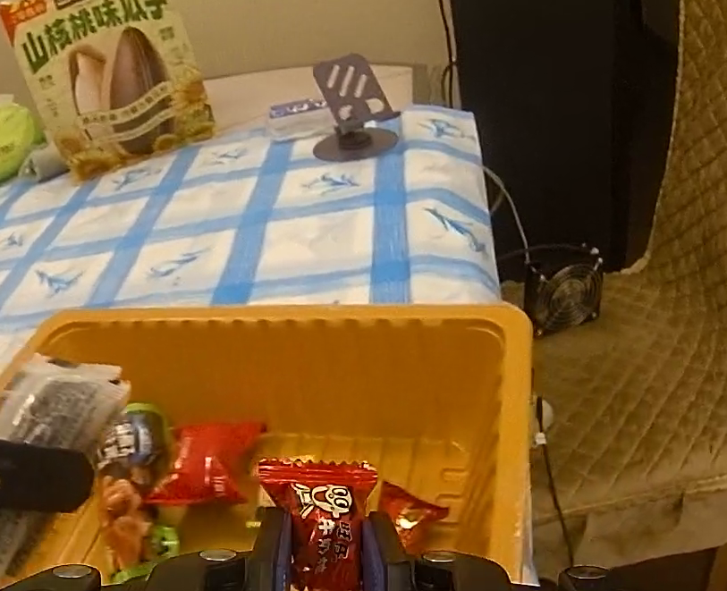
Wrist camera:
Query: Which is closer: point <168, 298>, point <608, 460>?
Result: point <168, 298>
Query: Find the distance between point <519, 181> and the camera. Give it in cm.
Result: 115
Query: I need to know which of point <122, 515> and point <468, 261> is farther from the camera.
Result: point <468, 261>
